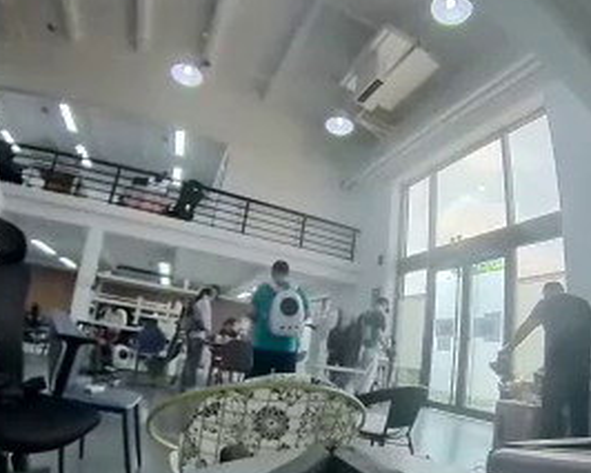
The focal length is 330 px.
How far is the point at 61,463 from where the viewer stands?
119.6cm

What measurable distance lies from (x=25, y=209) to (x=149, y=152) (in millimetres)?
2347

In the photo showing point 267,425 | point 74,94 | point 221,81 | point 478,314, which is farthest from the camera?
point 221,81

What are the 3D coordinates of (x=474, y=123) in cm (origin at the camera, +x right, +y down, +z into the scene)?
(280.0, -188.1, 488.1)

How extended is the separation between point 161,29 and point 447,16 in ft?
15.528

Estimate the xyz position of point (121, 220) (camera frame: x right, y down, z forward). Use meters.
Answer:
(-2.893, -0.306, 5.348)

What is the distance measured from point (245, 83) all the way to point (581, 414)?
701.5cm

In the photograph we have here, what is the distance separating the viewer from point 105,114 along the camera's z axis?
5608mm

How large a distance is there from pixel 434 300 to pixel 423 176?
248.3 cm

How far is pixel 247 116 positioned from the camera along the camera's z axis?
6441 mm

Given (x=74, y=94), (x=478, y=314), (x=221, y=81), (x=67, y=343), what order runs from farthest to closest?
(x=221, y=81) → (x=74, y=94) → (x=478, y=314) → (x=67, y=343)

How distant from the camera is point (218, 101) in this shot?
6231 mm

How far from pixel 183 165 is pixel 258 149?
4.779 ft

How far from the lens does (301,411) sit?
601 mm

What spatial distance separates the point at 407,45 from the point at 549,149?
249.6cm

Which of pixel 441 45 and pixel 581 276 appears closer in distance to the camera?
pixel 581 276

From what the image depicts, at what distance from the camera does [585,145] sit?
2994mm

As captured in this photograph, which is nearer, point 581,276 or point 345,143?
point 581,276

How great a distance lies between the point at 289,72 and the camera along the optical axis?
5.955 metres

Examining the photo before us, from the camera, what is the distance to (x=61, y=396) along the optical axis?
3.823ft

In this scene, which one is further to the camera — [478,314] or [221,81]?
[221,81]

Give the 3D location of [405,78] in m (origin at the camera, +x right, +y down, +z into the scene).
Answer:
(1.713, -2.578, 5.072)

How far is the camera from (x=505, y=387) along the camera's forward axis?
128.60 inches
